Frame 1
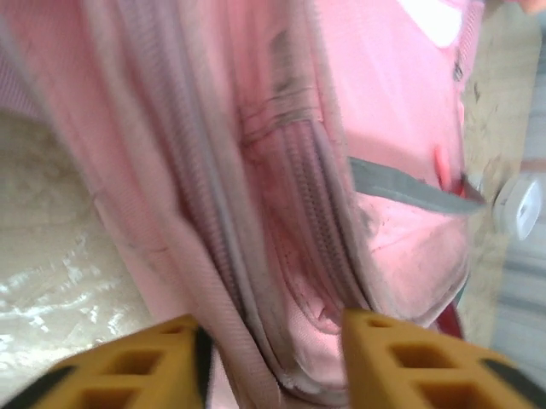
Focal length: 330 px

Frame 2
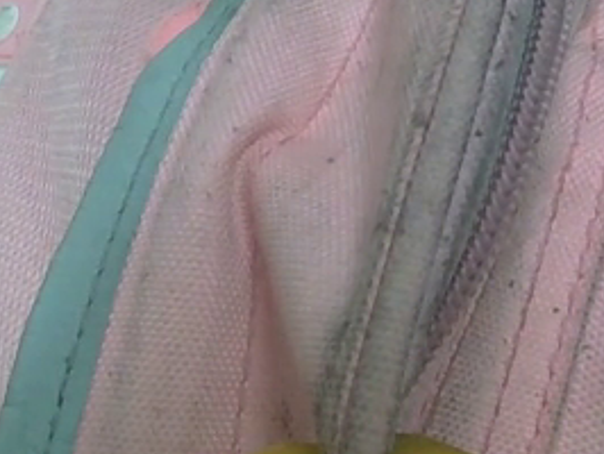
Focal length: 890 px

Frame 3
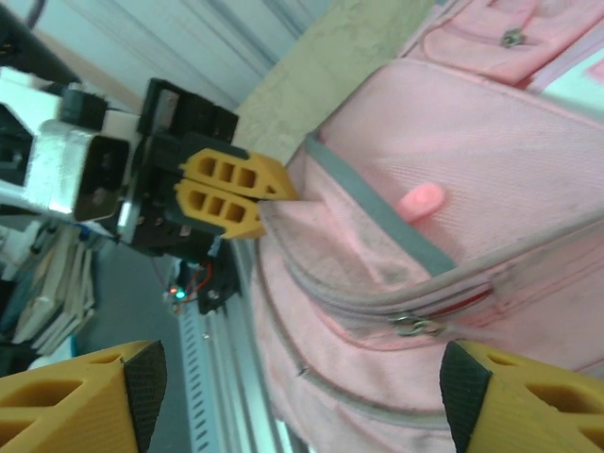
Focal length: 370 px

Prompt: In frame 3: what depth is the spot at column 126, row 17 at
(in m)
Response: 0.588 m

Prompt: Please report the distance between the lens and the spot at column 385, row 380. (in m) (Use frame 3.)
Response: 0.154 m

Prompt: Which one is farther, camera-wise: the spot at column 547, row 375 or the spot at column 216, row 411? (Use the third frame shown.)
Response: the spot at column 216, row 411

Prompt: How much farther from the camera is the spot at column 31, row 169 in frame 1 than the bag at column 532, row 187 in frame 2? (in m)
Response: 0.030 m

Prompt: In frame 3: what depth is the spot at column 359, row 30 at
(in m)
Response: 0.517 m

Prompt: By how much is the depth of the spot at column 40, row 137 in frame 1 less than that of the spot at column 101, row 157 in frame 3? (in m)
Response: 0.039 m

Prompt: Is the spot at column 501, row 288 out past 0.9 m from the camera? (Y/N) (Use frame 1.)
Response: N

